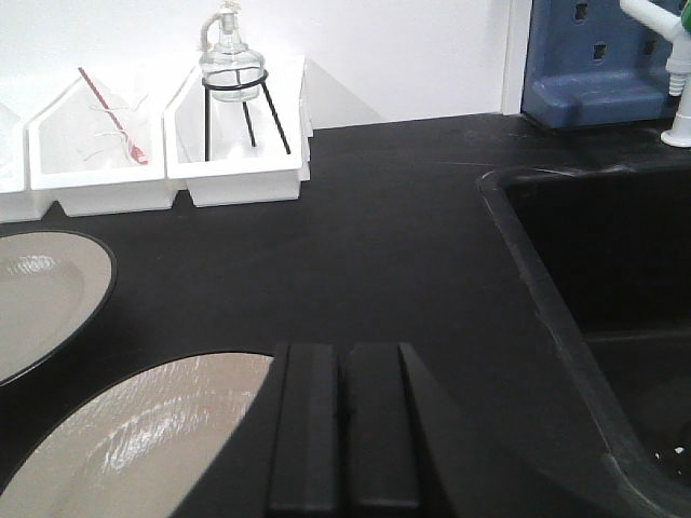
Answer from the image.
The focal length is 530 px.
<question>What's the 3D distance the sink basin at column 605, row 281 to point column 109, row 457?</question>
<answer>Approximately 63.6 cm</answer>
<question>What's the distance to point column 59, row 400 from the camera position?</question>
<answer>Approximately 43.1 cm</answer>
<question>Report the depth value at the sink basin at column 605, row 281.</question>
<answer>Approximately 72.6 cm</answer>
<question>Any idea how far point column 59, row 216 is from point column 59, row 400?</question>
<answer>Approximately 30.7 cm</answer>
<question>What's the range from the camera to point column 21, row 425?</question>
<answer>Approximately 41.4 cm</answer>
<question>the depth at point column 607, row 30?</question>
<answer>Approximately 72.4 cm</answer>
<question>How far away does point column 109, row 457 sit from the point where this was shot?</question>
<answer>Approximately 34.1 cm</answer>
<question>Depth of point column 532, row 95 from the viewer?</question>
<answer>Approximately 75.4 cm</answer>
